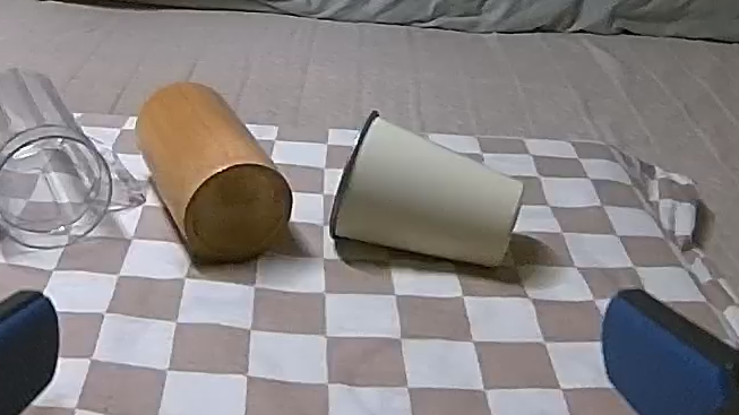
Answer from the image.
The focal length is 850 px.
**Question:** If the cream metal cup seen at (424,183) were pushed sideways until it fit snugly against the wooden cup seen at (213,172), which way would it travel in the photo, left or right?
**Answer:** left

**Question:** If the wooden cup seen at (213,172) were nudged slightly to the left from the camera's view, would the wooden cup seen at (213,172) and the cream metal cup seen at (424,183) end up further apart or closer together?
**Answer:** further apart

